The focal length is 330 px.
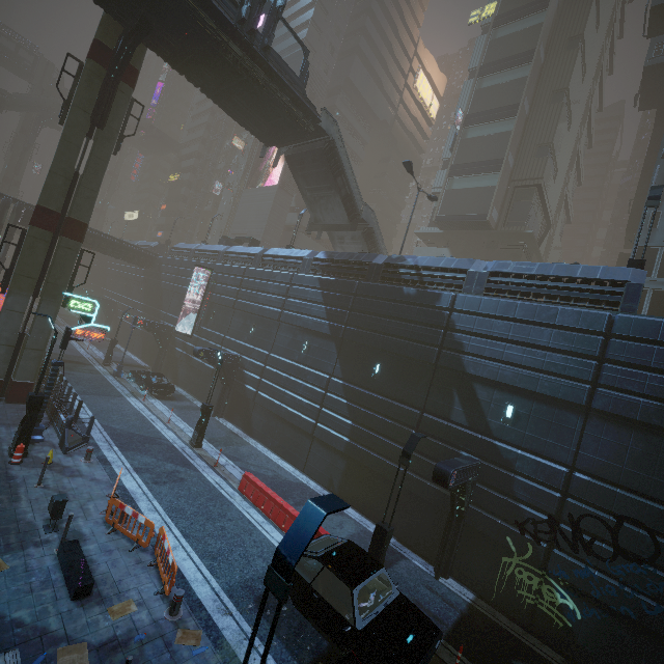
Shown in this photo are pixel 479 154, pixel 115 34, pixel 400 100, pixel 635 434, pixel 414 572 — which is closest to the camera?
pixel 635 434

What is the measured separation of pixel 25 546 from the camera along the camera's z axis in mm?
9172

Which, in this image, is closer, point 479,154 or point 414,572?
point 414,572

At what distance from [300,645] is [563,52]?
52367mm

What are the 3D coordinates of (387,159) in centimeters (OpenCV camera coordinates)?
(1030, -3205, 6159)

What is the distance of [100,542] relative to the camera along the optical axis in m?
10.1

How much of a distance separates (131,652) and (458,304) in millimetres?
15950

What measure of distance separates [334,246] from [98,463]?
78.3 feet

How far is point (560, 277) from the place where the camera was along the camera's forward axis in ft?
46.0

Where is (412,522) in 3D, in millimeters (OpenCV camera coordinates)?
(3695, 8749, 15258)

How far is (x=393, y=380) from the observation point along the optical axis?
17391 mm

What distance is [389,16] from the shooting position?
169 ft

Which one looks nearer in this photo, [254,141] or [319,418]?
[319,418]

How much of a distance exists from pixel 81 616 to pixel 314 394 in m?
13.6

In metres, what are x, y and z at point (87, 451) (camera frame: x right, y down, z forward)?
(-10.40, 5.10, 14.13)

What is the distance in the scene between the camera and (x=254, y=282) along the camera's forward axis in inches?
1046

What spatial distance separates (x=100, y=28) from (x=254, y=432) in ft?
79.4

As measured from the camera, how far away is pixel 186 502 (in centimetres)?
1337

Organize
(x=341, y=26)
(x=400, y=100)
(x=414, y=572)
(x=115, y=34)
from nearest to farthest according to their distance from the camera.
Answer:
(x=414, y=572) → (x=115, y=34) → (x=341, y=26) → (x=400, y=100)

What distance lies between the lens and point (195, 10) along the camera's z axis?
49.7 ft

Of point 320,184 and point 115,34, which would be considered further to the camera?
point 320,184

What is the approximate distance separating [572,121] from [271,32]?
3759 cm

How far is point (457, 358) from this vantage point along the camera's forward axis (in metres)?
15.4
